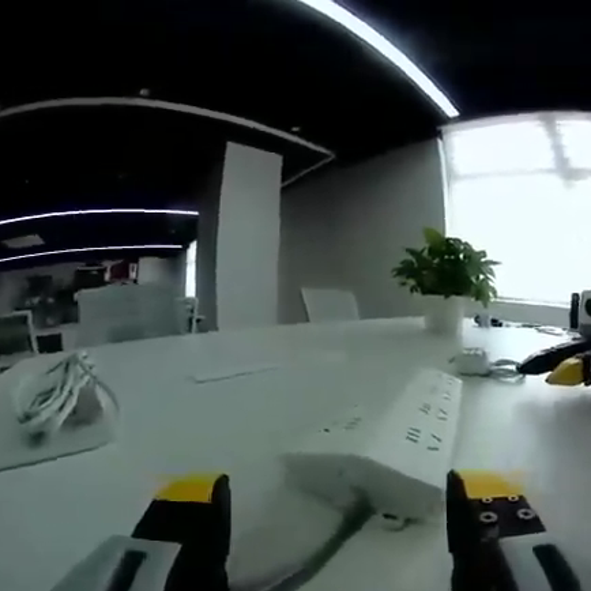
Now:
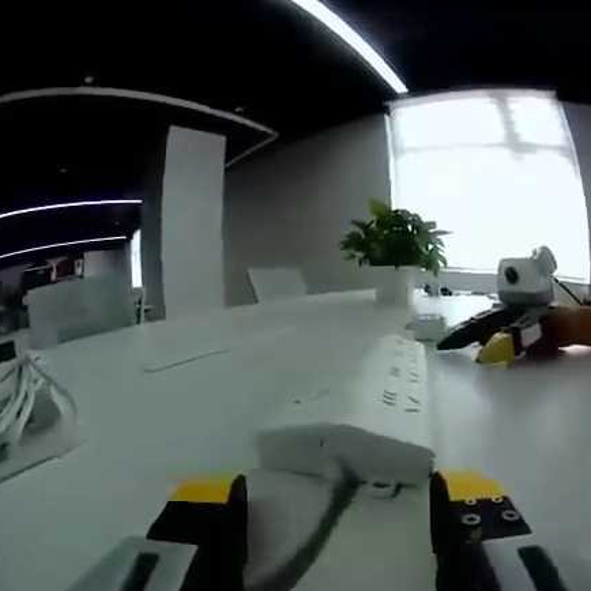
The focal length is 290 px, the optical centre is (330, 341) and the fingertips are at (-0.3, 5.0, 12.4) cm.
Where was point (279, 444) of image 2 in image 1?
[301, 469]
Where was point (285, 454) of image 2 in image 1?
[305, 479]
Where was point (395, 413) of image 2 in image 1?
[416, 450]
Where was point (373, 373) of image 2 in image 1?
[404, 408]
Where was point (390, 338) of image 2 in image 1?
[429, 372]
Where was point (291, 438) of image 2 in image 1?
[312, 464]
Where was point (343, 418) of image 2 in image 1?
[365, 451]
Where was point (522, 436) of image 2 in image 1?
[553, 474]
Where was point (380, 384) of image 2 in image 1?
[407, 420]
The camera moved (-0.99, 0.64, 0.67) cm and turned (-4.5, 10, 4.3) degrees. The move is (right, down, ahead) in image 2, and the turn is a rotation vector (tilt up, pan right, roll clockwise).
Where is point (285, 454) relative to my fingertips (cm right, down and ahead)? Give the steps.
Match in image 1: (305, 479)
Lens distortion: too large to triangulate
Estimated depth ≈ 13.6 cm
Right of the camera ≈ -2.3 cm
Down from the camera ≈ 5.6 cm
Offset = (right, down, depth) - fingertips = (-2.3, 5.6, 13.6) - (-0.3, 5.0, 12.4) = (-2.0, 0.6, 1.2) cm
Between the fingers? maybe
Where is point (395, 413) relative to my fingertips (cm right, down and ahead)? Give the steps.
Match in image 1: (416, 450)
Lens distortion: too large to triangulate
Estimated depth ≈ 14.2 cm
Right of the camera = (x - centre x) · depth / focal length = (395 - 330) · 14.2 / 290 = 3.2 cm
Down from the camera = (y - centre y) · depth / focal length = (413 - 341) · 14.2 / 290 = 3.5 cm
Offset = (right, down, depth) - fingertips = (3.2, 3.5, 14.2) - (-0.3, 5.0, 12.4) = (3.5, -1.5, 1.8) cm
Between the fingers? no
